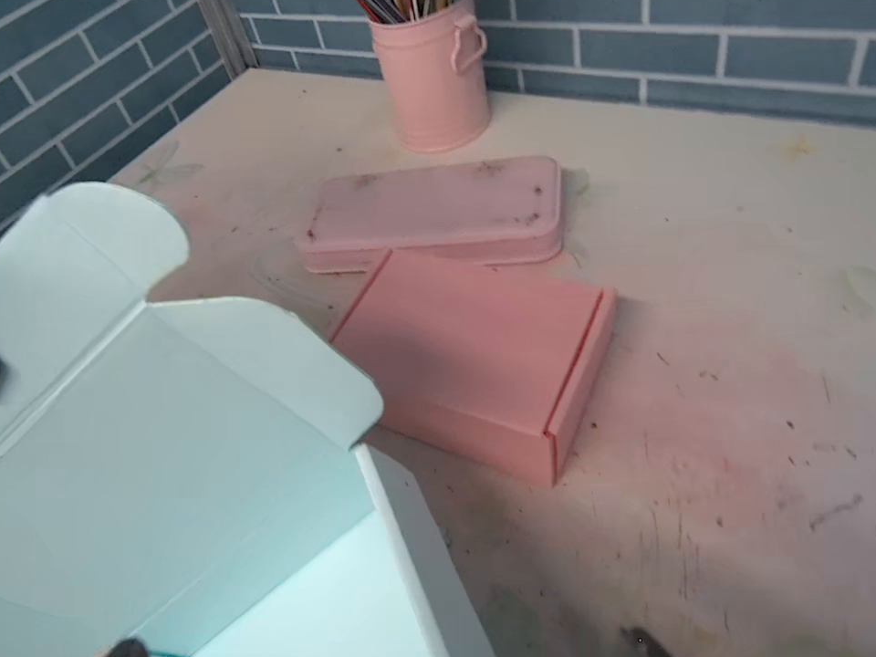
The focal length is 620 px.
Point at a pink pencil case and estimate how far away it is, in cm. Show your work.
Location: (481, 212)
Edges: (309, 221), (561, 207)
Size in pixels = sqrt((561 - 309)**2 + (221 - 207)**2) = 252 px
Physical size ~ 19.4 cm
Depth = focal length * physical size / size in pixels = 620 * 19.4 / 252 = 47.7 cm
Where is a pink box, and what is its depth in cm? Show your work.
Location: (481, 345)
Edges: (349, 309), (590, 392)
Size in pixels = sqrt((590 - 349)**2 + (392 - 309)**2) = 255 px
Physical size ~ 15.3 cm
Depth = focal length * physical size / size in pixels = 620 * 15.3 / 255 = 37.2 cm
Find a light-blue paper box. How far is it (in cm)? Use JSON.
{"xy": [159, 497], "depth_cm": 23.0}
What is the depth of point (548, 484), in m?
0.328
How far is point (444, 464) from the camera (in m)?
0.356
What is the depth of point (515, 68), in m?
0.642
